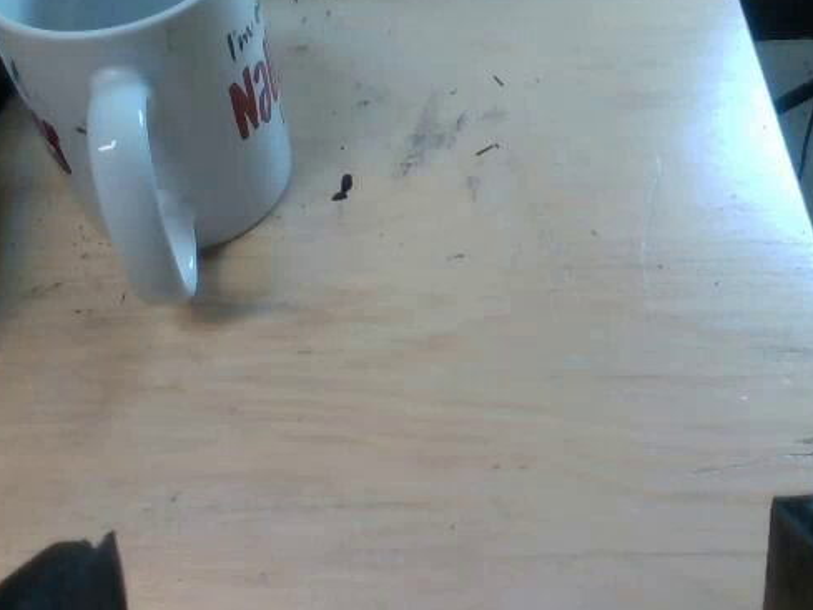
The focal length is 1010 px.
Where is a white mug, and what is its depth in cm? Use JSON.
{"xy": [132, 50], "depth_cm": 28.8}
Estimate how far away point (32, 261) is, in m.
0.362
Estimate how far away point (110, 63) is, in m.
0.291
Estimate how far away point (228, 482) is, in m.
0.311
